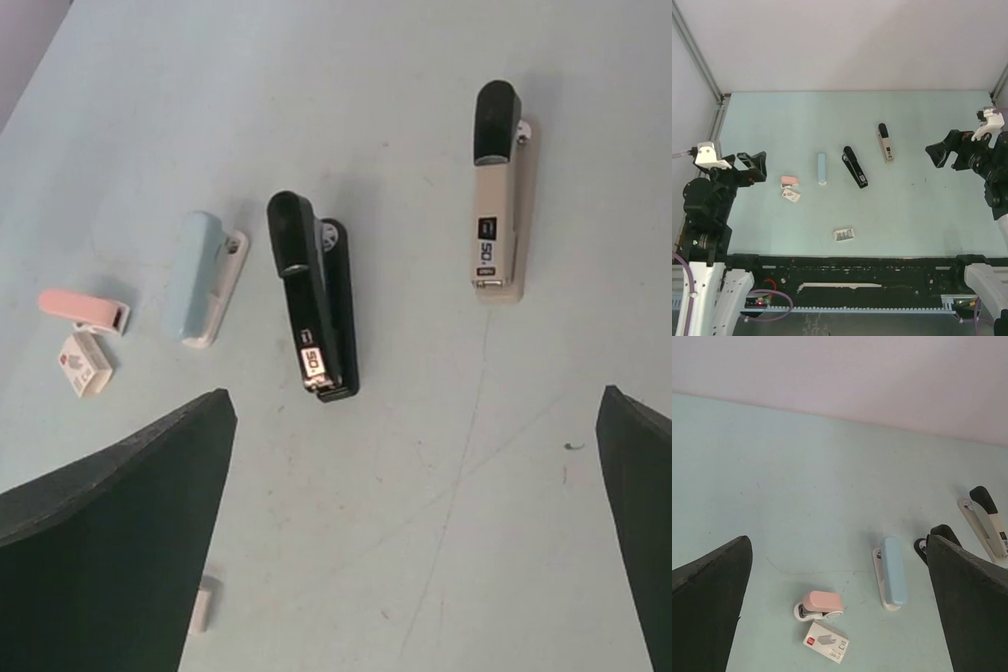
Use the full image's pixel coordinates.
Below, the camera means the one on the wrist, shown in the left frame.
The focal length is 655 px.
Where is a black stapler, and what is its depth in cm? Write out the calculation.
Position in the image: (311, 292)
Endpoints: (300, 195), (341, 399)
Size in pixels = √((341 − 300)² + (399 − 195)²) = 208 px
True size ≈ 14.9 cm
Depth = focal length × true size / size in pixels = 655 × 14.9 / 208 = 46.9 cm
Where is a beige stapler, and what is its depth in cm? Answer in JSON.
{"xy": [495, 195], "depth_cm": 43.9}
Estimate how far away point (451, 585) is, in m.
0.408
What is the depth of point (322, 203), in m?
0.552
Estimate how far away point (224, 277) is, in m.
0.555
